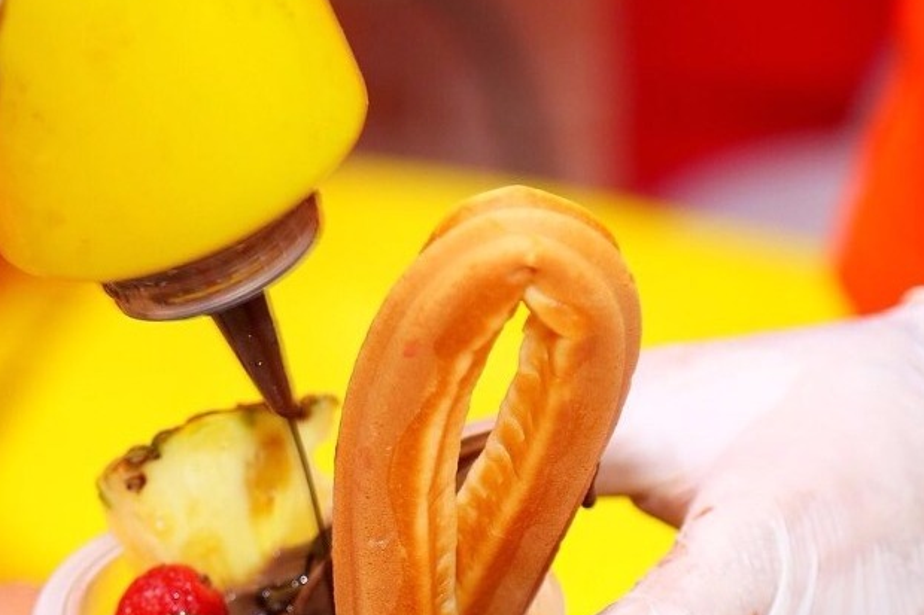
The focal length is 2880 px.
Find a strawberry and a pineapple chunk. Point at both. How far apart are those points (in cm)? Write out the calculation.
Strawberry: at (158, 609), depth ≈ 50.7 cm
Pineapple chunk: at (218, 490), depth ≈ 51.7 cm
Difference across the image ≈ 2.3 cm
Depth difference = 51.7 − 50.7 = 1.0 cm
Straight-line distance = √(difference across the image² + depth difference²) = √(2.3² + 1.0²) = 2.5 cm
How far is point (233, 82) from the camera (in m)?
0.459
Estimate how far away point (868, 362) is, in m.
0.579
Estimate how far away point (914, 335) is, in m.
0.592
